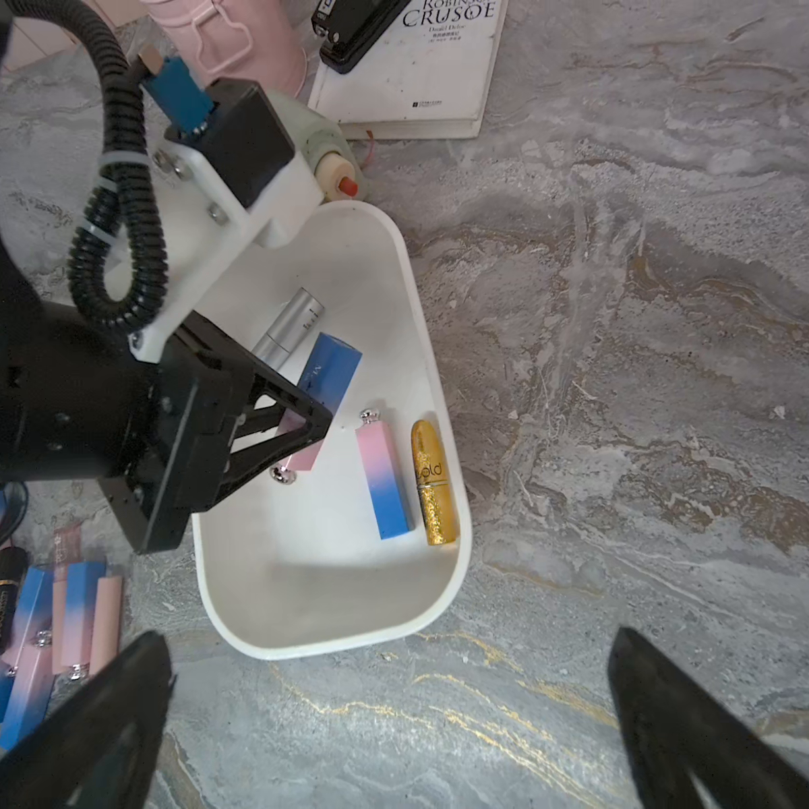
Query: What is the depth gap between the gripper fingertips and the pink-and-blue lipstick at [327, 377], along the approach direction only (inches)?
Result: 7
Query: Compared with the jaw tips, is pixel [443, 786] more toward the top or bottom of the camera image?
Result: bottom
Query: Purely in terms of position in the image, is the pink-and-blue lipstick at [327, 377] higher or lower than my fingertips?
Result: higher
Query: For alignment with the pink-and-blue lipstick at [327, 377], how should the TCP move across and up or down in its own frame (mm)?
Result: 42 to the left, then 22 down
